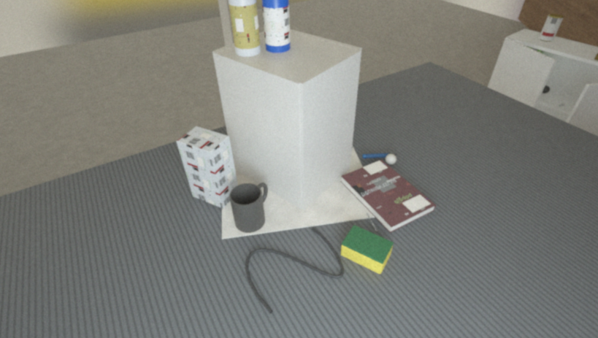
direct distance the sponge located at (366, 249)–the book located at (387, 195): 18.4 cm.
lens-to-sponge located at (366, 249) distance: 67.1 cm.
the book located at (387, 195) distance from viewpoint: 81.0 cm.
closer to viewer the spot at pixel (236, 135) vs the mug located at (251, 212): The mug located at (251, 212).
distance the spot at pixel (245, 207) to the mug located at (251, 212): 2.1 cm.
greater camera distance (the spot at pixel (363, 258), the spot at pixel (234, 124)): The spot at pixel (234, 124).
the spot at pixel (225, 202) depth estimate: 81.2 cm.
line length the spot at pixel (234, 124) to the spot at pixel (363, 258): 41.5 cm.
